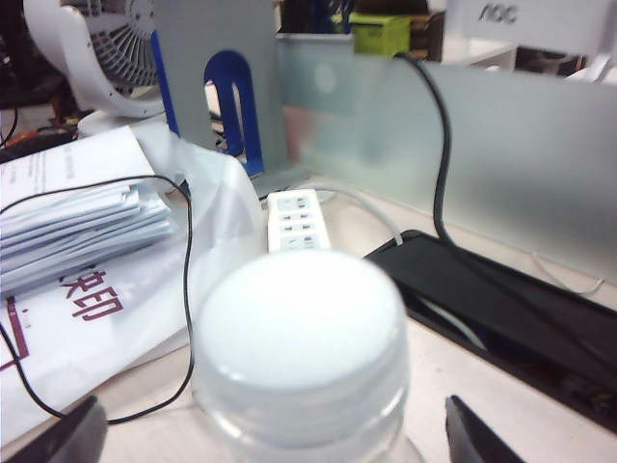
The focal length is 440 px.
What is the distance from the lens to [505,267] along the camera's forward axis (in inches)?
15.75

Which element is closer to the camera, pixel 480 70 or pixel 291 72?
pixel 480 70

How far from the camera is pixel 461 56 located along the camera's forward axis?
79.0cm

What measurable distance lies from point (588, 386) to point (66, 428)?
304 millimetres

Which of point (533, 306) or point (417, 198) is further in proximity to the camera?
point (417, 198)

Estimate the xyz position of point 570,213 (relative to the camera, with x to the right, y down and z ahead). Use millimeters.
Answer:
(225, -14, 387)

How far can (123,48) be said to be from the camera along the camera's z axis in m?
0.623

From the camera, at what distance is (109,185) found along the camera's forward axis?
0.416 meters

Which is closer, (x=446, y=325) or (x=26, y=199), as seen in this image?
(x=446, y=325)

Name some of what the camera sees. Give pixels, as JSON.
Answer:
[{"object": "pale cap", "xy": [301, 338]}]

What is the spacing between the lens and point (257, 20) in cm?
52.6

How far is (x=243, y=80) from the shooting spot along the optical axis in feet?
1.832

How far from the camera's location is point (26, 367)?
0.995 ft

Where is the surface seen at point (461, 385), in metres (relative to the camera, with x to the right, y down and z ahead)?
(0.100, 0.105, 0.299)

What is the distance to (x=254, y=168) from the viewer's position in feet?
2.038

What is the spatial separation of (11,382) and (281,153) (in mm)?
427

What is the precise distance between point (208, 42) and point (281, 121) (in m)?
0.148

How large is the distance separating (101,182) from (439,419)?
1.163 feet
